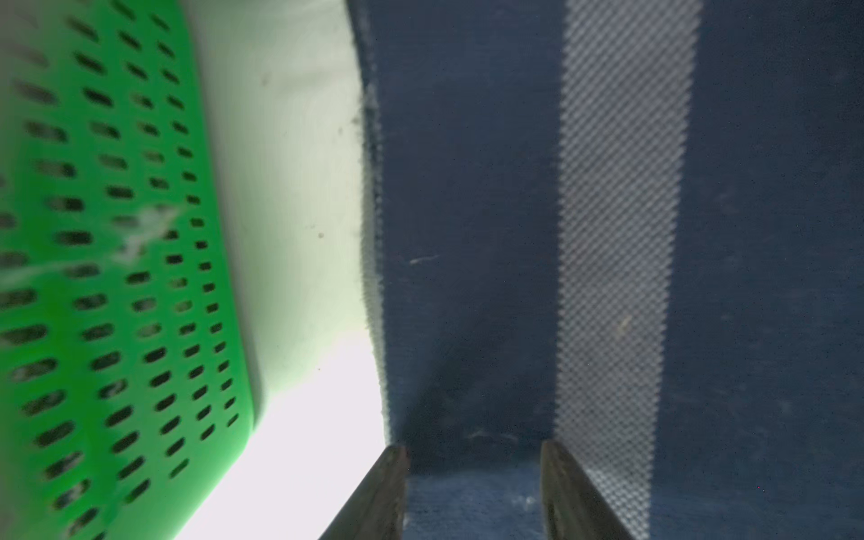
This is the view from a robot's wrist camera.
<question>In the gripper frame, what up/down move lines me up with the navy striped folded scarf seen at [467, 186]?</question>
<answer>up by 68 mm</answer>
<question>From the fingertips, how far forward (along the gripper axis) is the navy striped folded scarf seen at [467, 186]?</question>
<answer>35 mm</answer>
